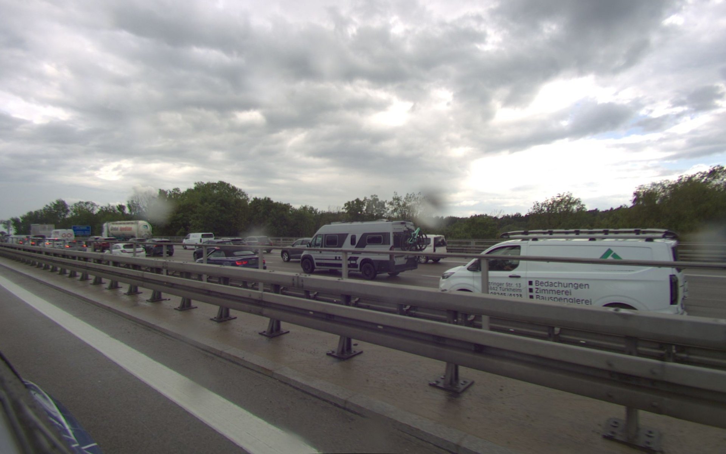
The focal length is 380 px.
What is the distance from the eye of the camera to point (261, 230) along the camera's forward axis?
242 feet

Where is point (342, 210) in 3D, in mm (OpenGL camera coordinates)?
(-2717, 2716, -69615)

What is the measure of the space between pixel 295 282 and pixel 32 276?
9.14 meters

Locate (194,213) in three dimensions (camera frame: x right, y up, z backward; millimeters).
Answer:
(-34283, 2454, -79497)

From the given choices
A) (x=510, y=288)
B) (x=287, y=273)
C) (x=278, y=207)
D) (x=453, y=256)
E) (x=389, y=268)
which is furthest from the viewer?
(x=278, y=207)

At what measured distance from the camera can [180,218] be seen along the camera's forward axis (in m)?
74.9

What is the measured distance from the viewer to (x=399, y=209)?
7126 centimetres

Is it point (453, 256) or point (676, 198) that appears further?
point (676, 198)

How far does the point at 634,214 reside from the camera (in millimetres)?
38309

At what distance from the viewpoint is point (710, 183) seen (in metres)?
34.8

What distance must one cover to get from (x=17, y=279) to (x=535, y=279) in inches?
627

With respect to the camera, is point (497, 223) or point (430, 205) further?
point (430, 205)

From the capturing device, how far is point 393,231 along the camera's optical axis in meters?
15.8

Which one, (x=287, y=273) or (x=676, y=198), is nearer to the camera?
(x=287, y=273)

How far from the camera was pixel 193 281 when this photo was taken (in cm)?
1328

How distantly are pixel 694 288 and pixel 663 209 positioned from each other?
37.6 metres

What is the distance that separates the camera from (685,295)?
6.49 meters

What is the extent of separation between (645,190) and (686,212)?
13.7 feet

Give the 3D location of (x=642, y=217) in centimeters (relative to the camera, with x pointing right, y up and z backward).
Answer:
(2861, 81, -3790)

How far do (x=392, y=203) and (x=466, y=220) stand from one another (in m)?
13.8

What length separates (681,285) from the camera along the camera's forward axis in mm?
6528

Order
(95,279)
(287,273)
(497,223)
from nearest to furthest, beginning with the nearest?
(95,279), (287,273), (497,223)

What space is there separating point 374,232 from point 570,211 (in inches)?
2727
